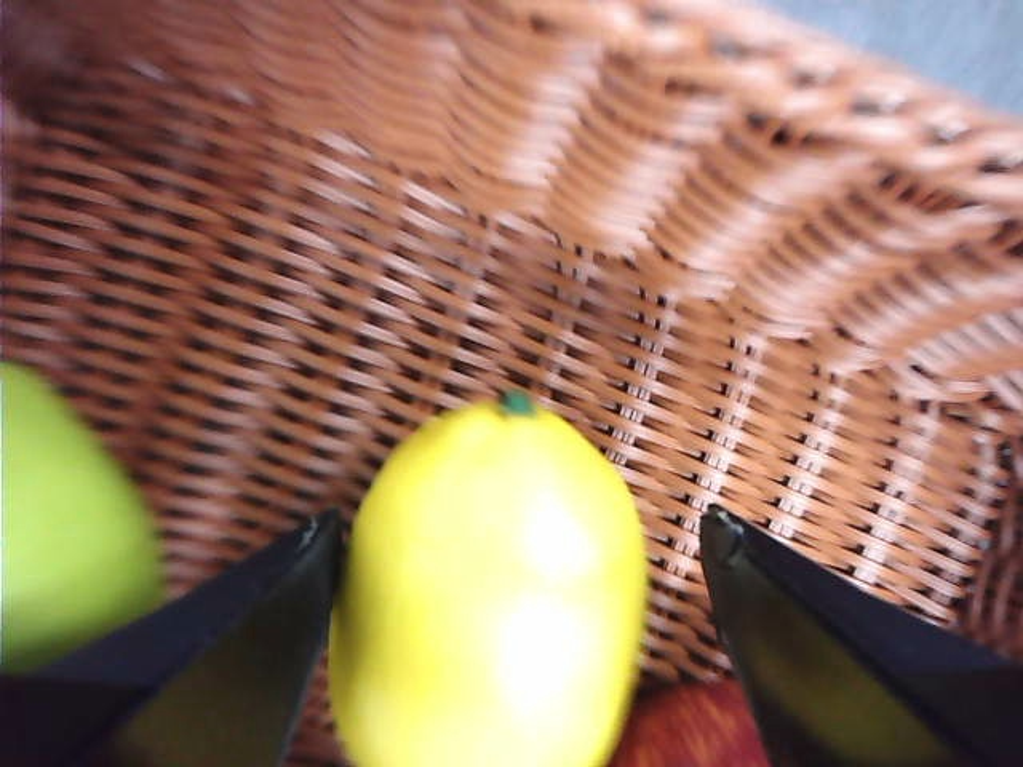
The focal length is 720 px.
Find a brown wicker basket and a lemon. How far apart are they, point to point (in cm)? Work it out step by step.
Brown wicker basket: pixel (307, 224), depth ≈ 16.1 cm
Lemon: pixel (488, 627), depth ≈ 11.0 cm
Difference across the image ≈ 8.4 cm
Depth difference = 16.1 - 11.0 = 5.1 cm
Total distance = √(difference across the image² + depth difference²) = √(8.4² + 5.1²) = 9.8 cm
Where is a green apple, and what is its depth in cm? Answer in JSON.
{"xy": [80, 552], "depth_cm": 11.9}
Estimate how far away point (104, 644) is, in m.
0.085
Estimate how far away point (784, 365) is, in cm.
17.4
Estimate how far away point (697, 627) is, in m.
0.184
